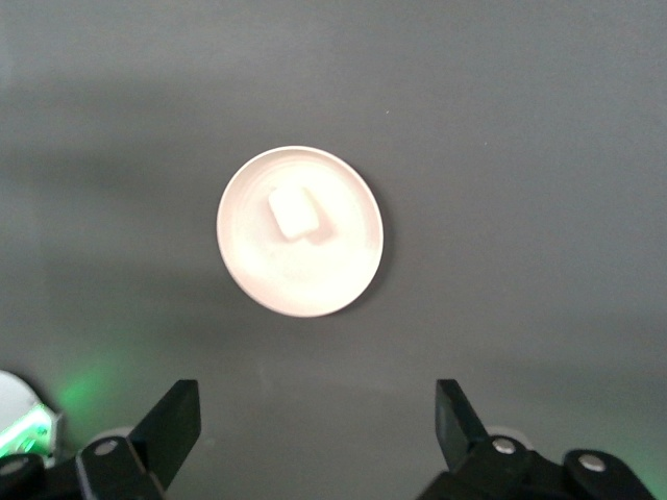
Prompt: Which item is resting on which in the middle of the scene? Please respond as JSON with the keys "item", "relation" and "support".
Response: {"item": "small white block-like object", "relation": "on", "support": "round pale plate"}

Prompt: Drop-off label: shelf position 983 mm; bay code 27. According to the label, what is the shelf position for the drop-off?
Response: 983 mm

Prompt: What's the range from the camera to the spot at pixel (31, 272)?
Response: ~22.7 inches.

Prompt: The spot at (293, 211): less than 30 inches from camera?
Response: Yes.

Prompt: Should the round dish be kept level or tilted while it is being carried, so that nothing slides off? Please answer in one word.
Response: Level

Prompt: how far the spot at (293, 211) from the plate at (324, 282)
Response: ~3.8 inches.

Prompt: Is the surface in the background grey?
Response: Yes, the background surface is grey.

